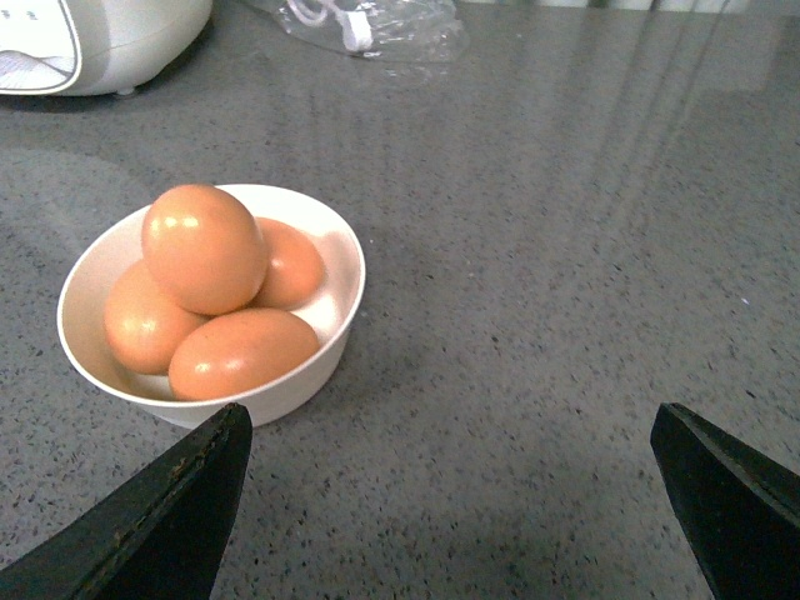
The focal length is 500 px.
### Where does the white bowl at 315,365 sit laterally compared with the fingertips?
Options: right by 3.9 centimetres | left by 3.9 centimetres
left by 3.9 centimetres

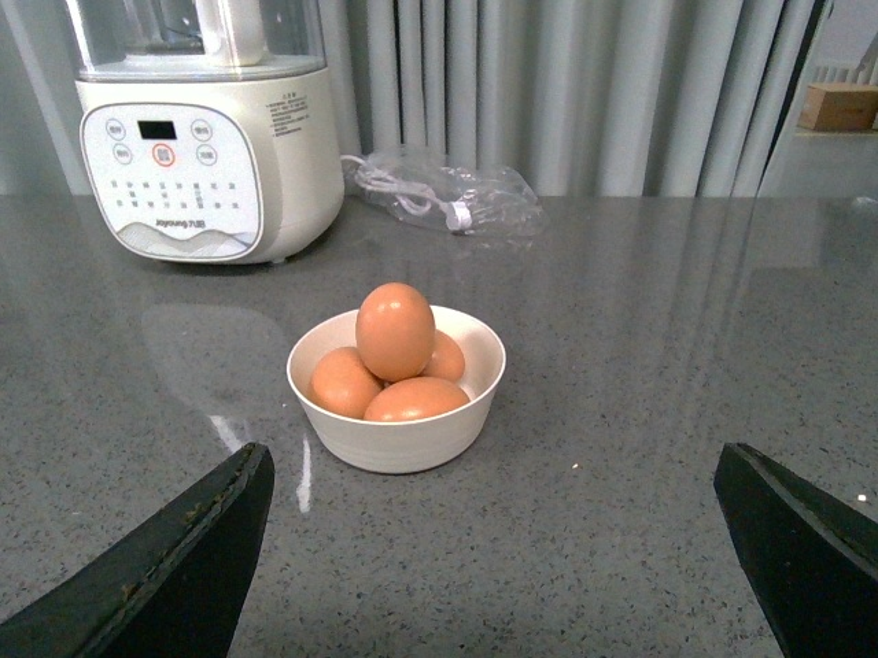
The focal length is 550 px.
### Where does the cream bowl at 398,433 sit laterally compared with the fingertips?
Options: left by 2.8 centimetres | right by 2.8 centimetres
left by 2.8 centimetres

